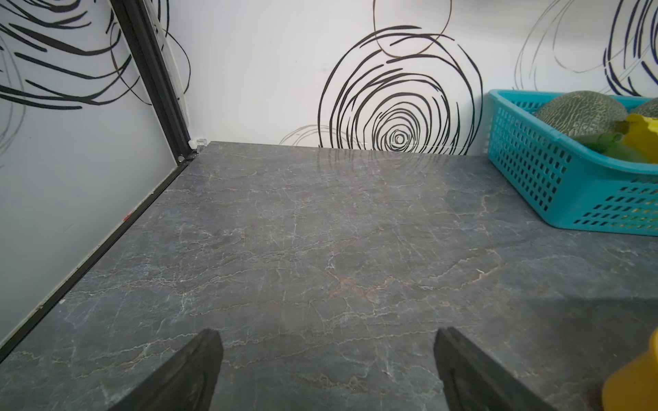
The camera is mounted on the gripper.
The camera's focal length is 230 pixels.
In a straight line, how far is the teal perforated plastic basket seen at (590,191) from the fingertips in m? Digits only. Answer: 0.335
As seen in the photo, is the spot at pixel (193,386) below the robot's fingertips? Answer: yes
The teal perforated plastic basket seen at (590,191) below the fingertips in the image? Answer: no
